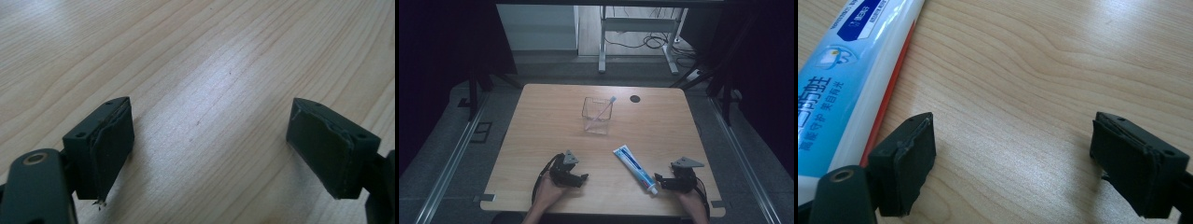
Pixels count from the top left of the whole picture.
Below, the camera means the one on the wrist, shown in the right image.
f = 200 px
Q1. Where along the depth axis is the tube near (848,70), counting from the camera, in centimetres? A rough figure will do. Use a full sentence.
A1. Relative to the camera, the tube near (848,70) sits at a depth of 9 cm.

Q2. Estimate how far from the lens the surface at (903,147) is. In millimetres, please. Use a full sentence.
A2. The surface at (903,147) sits 64 mm from the camera.

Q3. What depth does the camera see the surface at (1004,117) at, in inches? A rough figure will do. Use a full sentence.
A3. Along the camera's viewing axis, the surface at (1004,117) is 5 in out.

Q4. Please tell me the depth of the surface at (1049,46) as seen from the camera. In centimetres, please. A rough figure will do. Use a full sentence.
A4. The distance from the camera to the surface at (1049,46) is 14 cm.

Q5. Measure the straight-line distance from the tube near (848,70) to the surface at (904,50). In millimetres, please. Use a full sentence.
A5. In the real scene, the tube near (848,70) and the surface at (904,50) are separated by 42 mm, point to point.

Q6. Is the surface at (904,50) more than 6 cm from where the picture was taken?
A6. yes

